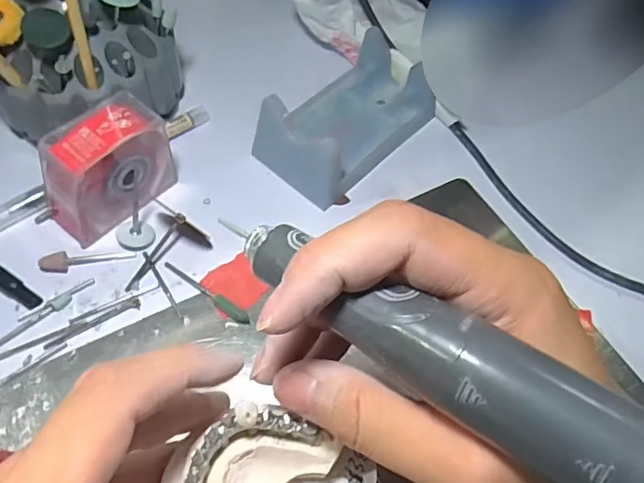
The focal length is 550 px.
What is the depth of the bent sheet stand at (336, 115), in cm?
32.2
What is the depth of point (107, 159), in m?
0.265
